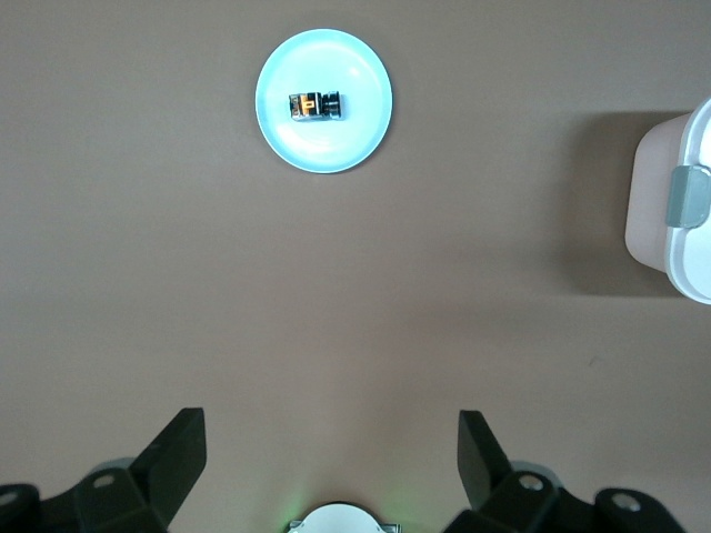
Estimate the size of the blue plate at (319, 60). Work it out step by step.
Real size ≈ 18.6 cm
Edge pixels: (323, 29), (323, 172)
Apparent size = 172 − 29 = 143 px
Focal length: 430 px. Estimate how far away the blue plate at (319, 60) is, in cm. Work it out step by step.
Depth = focal length × real size / apparent size = 430 × 18.6 / 143 = 55.9 cm
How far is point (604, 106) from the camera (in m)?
0.58
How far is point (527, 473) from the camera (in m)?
0.11
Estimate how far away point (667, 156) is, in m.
0.50
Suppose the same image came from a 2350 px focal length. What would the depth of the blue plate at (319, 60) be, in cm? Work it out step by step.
Depth = focal length × real size / apparent size = 2350 × 18.6 / 143 = 305.7 cm
